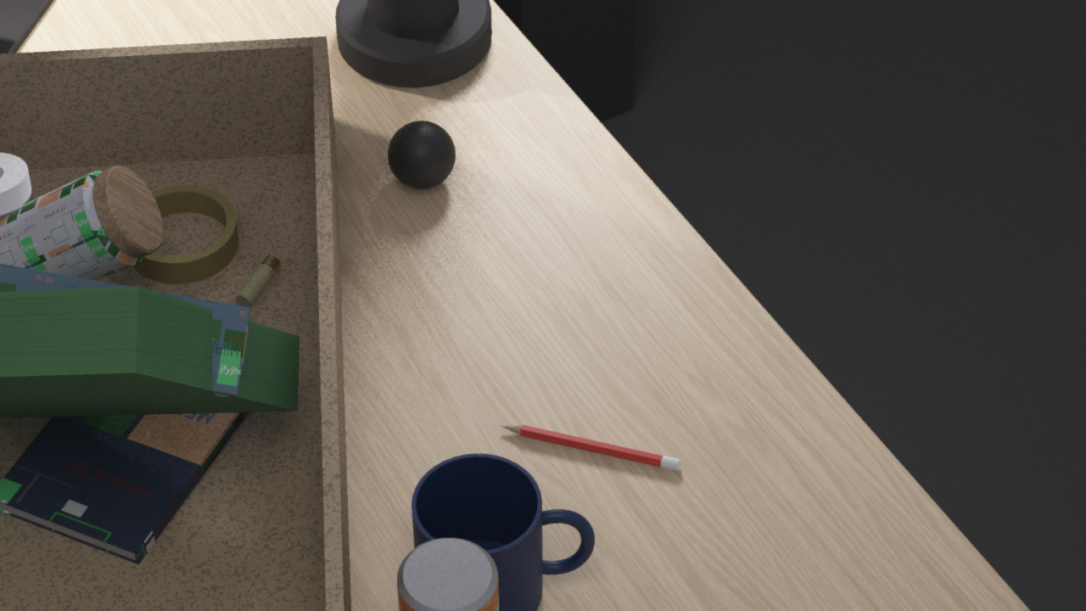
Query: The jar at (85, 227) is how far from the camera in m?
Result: Roughly 1.76 m.
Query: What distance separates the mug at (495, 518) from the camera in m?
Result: Roughly 1.68 m.
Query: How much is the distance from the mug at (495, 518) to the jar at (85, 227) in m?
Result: Roughly 0.38 m.
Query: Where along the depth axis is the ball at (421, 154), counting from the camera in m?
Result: Roughly 1.92 m.
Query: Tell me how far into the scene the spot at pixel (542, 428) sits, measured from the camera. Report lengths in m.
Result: Roughly 1.78 m.
